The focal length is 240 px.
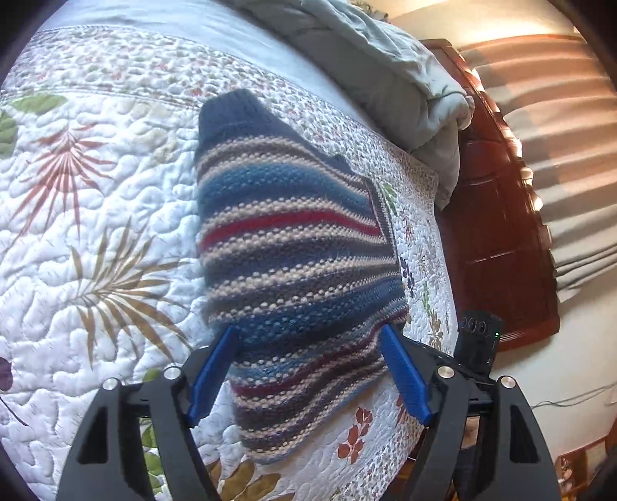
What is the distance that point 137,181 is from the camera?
0.445 ft

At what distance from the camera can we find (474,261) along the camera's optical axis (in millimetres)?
872

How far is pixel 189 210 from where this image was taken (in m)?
0.168

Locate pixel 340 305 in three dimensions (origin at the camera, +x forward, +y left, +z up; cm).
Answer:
(15.6, -2.2, -3.0)

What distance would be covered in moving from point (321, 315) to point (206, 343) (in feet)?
0.274

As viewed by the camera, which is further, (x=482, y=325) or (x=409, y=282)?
(x=409, y=282)

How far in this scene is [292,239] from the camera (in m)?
0.142

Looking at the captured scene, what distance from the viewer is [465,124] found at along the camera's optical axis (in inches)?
26.94

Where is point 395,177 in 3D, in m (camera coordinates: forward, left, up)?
(0.520, -0.211, 0.204)

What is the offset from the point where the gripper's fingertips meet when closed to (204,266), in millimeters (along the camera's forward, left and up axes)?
(4, 63, 32)

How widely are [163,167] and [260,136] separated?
0.085 m

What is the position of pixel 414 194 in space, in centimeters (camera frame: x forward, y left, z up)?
(66.0, -32.9, 20.7)

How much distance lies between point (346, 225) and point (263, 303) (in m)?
0.099

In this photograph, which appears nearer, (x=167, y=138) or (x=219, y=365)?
(x=219, y=365)

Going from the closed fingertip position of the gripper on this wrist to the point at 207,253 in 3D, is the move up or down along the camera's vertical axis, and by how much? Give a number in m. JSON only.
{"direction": "up", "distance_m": 0.040}

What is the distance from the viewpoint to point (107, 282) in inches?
4.12

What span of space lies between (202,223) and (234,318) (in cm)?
6.4

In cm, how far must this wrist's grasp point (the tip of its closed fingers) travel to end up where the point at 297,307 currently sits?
1.1

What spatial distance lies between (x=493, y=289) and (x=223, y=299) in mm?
1143

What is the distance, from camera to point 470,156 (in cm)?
84.4

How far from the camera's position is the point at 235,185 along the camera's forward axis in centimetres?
13.6

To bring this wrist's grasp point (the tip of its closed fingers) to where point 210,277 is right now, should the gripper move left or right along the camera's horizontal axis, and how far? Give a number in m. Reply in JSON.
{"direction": "left", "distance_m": 0.057}

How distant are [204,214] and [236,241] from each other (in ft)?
0.107

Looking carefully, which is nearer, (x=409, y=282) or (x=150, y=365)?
(x=150, y=365)

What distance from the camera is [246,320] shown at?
0.122 meters

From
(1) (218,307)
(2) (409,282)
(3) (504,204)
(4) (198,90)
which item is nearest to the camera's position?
(1) (218,307)

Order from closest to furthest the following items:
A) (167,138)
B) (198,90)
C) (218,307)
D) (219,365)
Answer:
(219,365)
(218,307)
(167,138)
(198,90)
